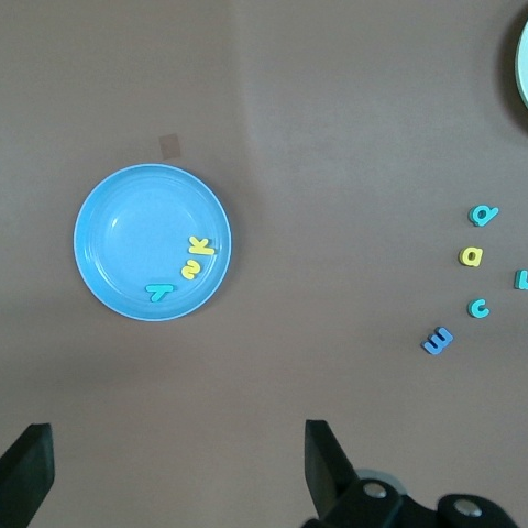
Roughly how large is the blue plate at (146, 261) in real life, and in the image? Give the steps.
Real size ≈ 19.8 cm
Edges: (152, 164), (152, 320)
Size in the image = 320 - 164 = 156 px
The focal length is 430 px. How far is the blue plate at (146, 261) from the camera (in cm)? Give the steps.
Distance = focal length * real size / size in the image = 430 * 19.8 / 156 = 54.6 cm
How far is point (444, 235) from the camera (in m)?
0.558
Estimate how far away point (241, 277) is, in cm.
56.5
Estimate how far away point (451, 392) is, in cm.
58.6
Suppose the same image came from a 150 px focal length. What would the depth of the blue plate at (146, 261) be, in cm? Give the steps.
Distance = focal length * real size / size in the image = 150 * 19.8 / 156 = 19.0 cm
